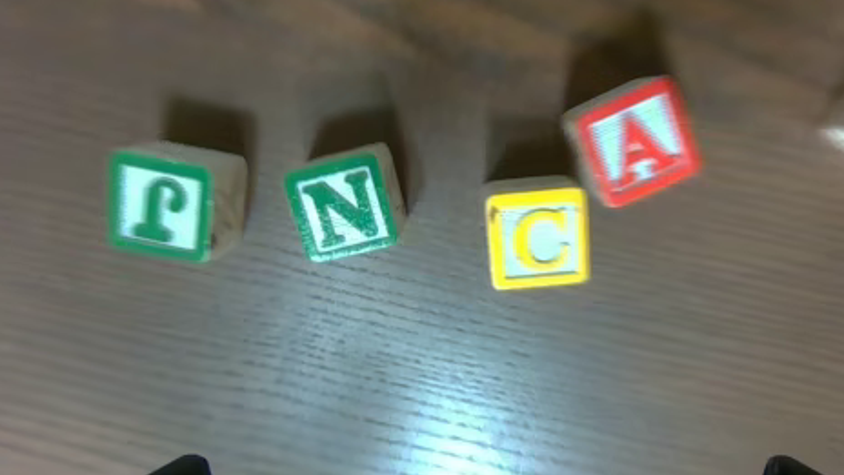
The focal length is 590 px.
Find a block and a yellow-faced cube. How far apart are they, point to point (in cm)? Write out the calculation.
Block: pixel (628, 130), depth ~ 17.2 cm
Yellow-faced cube: pixel (535, 208), depth ~ 17.8 cm
Gap across the image ~ 3.5 cm
Depth gap = 17.8 - 17.2 = 0.6 cm
Distance = sqrt(gap across the image**2 + depth gap**2) = sqrt(3.5**2 + 0.6**2) = 3.6 cm
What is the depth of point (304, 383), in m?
0.228
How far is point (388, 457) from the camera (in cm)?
23.8
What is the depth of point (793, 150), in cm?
20.5
